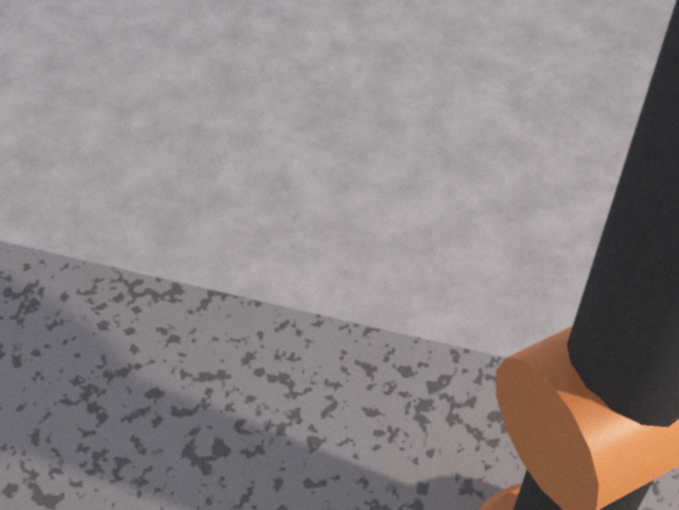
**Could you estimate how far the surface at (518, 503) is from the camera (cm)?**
48.6

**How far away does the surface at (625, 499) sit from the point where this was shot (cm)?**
42.7

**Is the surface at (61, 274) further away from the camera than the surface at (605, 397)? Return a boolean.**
True

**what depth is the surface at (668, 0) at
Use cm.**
213.5

